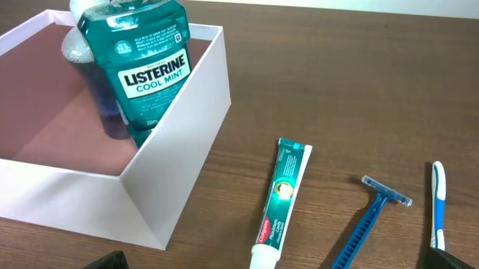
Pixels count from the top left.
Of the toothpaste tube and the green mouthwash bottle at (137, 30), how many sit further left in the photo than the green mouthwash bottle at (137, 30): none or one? none
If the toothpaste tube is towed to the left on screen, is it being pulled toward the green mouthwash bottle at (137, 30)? yes
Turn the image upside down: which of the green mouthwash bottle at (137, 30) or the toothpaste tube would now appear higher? the toothpaste tube
